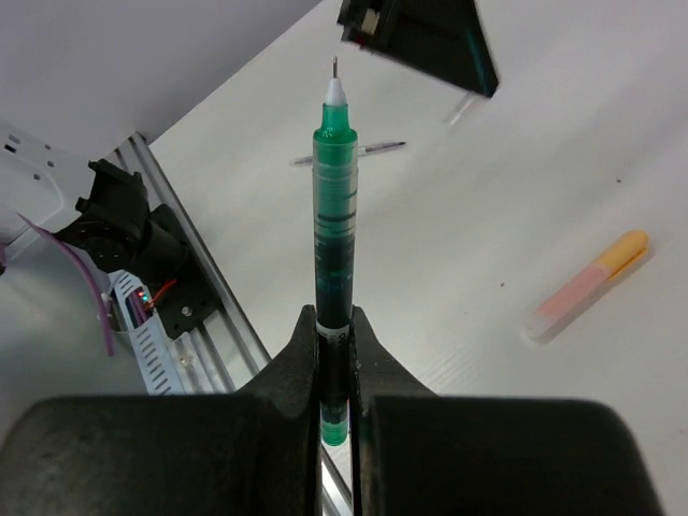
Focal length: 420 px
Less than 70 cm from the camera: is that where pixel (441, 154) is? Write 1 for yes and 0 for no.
1
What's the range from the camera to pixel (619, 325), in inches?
12.4 in
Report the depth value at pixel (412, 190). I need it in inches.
17.3 in
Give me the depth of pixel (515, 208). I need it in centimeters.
38.7 cm
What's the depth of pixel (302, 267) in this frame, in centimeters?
44.8 cm
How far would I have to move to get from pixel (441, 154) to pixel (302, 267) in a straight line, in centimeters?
19.0 cm
